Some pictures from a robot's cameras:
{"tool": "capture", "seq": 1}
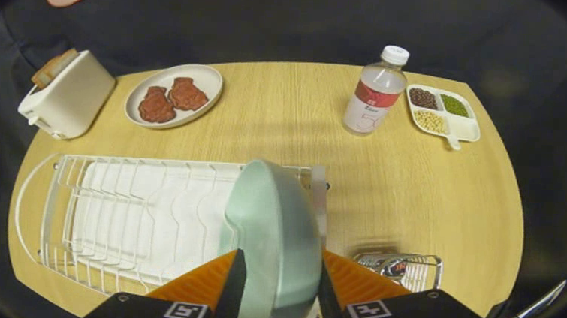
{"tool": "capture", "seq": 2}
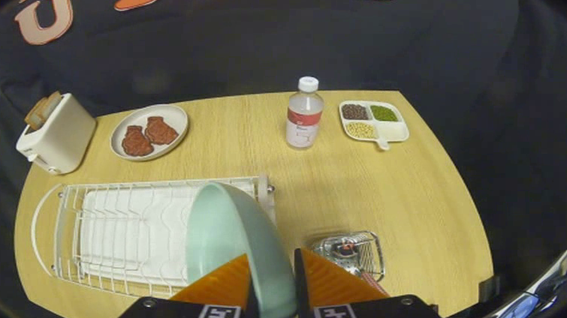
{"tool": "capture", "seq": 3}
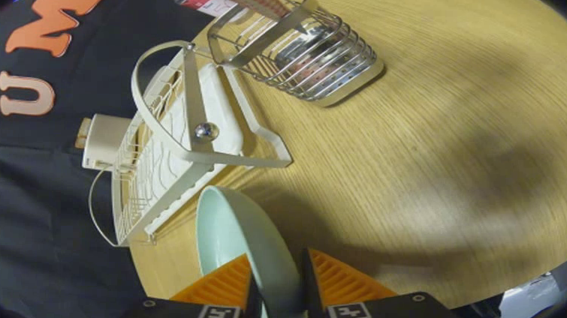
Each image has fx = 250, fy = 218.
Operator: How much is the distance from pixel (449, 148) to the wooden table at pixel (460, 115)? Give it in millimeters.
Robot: Looks like 27 millimetres.
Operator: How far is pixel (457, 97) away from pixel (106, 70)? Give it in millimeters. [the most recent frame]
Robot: Just about 880 millimetres.
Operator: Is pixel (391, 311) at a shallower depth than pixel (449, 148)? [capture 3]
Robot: Yes.
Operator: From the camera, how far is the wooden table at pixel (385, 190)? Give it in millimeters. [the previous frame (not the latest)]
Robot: It's 464 millimetres away.
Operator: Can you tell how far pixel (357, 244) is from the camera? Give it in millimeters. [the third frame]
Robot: Somewhere near 166 millimetres.
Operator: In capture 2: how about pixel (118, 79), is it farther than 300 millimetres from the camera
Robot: Yes.
